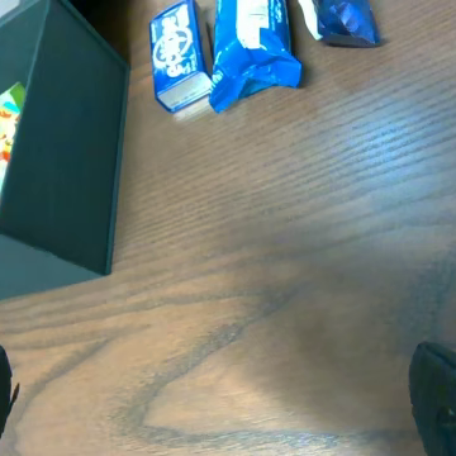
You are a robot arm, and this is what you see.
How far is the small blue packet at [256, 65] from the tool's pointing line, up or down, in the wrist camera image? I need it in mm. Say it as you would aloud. Fifty-eight millimetres up.
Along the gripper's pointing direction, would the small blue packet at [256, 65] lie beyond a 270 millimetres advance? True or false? False.
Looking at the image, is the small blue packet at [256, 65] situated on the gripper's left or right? Right.
